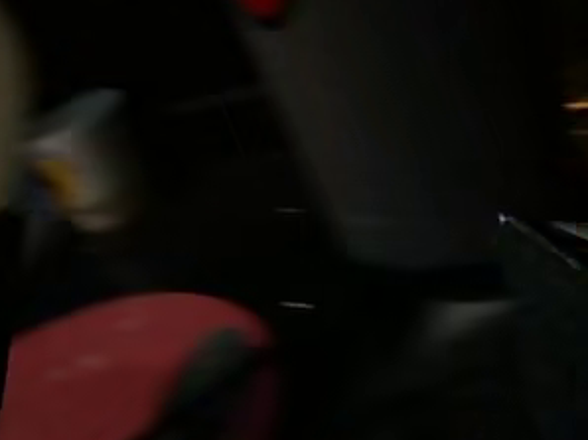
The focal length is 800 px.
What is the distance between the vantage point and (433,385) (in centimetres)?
37.0

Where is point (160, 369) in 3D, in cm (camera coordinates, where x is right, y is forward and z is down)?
(-6.4, 38.8, 7.1)

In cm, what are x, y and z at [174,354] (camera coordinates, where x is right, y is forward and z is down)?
(-5.8, 39.2, 6.4)

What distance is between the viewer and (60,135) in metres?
0.530

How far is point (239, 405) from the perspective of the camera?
0.341 meters

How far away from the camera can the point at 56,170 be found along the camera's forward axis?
0.540 metres

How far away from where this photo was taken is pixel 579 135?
390 mm

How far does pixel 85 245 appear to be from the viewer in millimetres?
554

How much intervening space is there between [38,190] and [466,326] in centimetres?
32.1

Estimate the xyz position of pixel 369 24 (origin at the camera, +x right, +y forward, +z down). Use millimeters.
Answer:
(30, 318, -79)

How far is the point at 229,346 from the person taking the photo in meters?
0.376

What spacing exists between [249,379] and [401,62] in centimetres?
14.9

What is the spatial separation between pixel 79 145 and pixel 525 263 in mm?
466

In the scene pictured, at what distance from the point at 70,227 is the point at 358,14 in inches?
12.84

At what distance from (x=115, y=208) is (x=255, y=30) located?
9.99 inches

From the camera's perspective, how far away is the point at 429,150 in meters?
0.349

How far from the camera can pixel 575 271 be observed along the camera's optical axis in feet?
0.309
